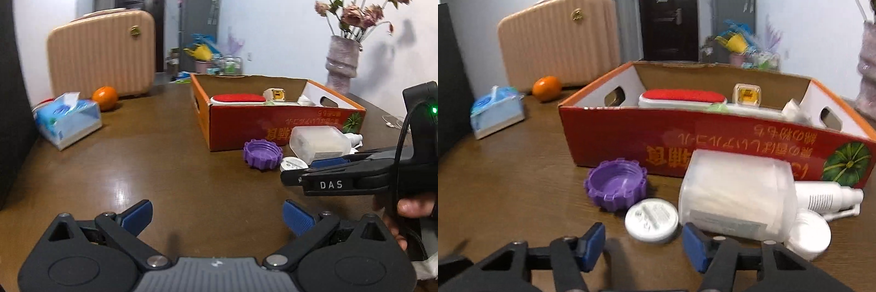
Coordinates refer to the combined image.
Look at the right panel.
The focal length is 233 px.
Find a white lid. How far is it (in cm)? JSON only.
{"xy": [651, 223], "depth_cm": 16.6}
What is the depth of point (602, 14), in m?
0.41
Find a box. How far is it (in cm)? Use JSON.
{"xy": [706, 145], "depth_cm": 18.4}
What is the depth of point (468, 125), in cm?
39.7
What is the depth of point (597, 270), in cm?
14.7
